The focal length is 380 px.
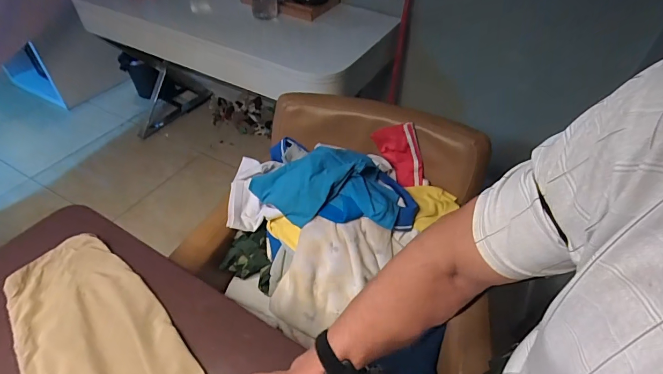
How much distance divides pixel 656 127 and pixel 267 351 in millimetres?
539

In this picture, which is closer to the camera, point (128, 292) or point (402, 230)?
point (128, 292)

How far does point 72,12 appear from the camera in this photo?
1.981m

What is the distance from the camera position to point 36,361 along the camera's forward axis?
551 millimetres

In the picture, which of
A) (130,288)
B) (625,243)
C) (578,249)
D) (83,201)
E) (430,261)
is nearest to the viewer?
(625,243)

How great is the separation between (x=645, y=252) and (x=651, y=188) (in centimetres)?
3.7

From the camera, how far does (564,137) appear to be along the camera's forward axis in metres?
0.272

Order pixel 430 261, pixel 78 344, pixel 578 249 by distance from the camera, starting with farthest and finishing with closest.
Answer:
1. pixel 78 344
2. pixel 430 261
3. pixel 578 249

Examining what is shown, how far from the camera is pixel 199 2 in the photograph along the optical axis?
2.118 m

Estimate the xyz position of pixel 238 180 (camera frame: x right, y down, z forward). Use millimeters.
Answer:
(-248, -16, 1003)

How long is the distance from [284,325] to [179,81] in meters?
1.936

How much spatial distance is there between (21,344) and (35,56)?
2.270 meters

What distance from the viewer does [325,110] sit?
1.032 meters

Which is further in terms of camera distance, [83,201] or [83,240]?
[83,201]

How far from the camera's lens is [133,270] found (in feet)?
2.144

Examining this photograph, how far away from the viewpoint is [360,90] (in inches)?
63.09

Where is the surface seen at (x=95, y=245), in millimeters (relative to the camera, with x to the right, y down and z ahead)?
(-426, 106, 680)

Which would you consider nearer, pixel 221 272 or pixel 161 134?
pixel 221 272

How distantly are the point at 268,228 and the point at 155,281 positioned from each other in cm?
34.7

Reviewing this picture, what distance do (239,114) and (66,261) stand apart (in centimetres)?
175.1

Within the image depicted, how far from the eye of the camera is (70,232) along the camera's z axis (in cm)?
73.1

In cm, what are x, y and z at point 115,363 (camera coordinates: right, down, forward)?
(-31.8, 25.9, 55.3)

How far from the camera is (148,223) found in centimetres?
167.3
